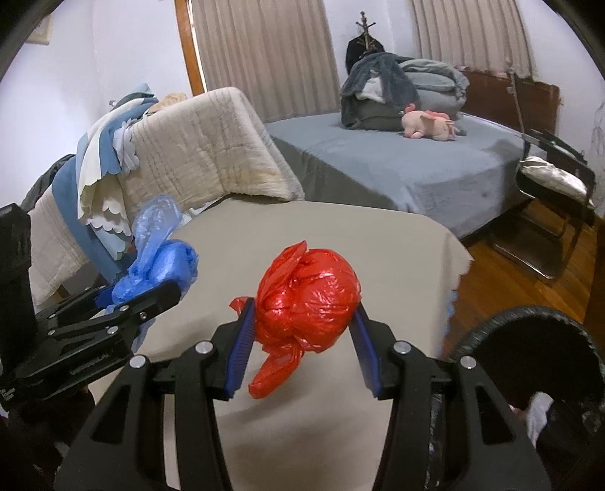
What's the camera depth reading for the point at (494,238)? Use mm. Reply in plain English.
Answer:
About 956 millimeters.
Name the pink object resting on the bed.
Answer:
It is a plush toy that looks like a pig.
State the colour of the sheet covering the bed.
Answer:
Greyish blue
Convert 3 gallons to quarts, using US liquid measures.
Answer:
3 US gallons equals 12 quarts.
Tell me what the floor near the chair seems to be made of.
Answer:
Brown wood
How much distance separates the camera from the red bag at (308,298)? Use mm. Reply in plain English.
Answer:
Somewhere near 110 millimeters.
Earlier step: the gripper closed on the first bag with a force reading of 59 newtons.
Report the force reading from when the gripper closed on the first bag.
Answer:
The force reading was 59 newtons.
